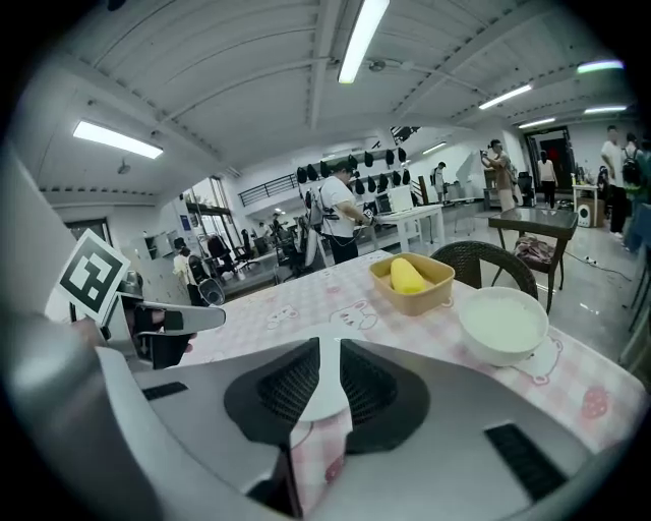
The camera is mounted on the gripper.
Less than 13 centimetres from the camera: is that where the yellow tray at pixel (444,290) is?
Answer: Nope
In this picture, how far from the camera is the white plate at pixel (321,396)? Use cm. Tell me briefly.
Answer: It's roughly 14.1 centimetres from the lens.
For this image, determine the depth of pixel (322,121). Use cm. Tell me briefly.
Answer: Roughly 254.5 centimetres from the viewpoint.
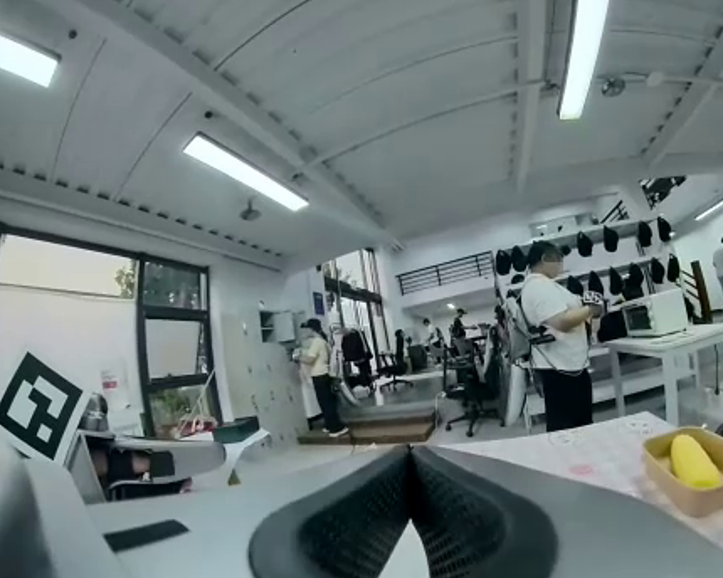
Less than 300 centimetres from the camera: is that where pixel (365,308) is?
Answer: Nope
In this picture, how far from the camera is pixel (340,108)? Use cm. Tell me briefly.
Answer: It's roughly 195.8 centimetres from the lens.
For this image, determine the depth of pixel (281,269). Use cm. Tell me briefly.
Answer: Roughly 442.1 centimetres from the viewpoint.
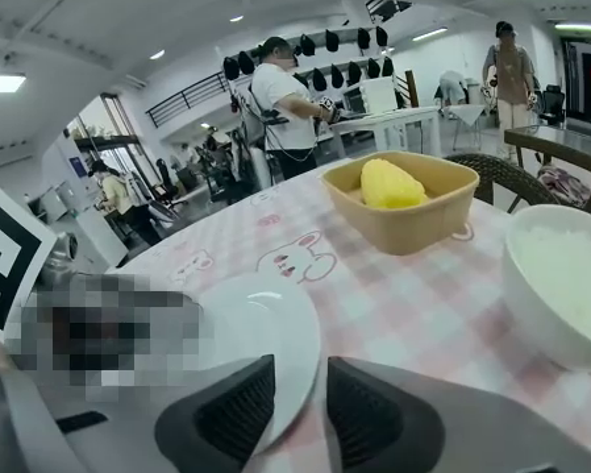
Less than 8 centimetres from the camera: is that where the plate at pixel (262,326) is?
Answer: Nope
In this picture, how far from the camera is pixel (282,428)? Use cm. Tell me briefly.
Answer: It's roughly 7.1 centimetres from the lens.
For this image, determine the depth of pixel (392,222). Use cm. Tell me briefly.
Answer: Roughly 13.4 centimetres from the viewpoint.
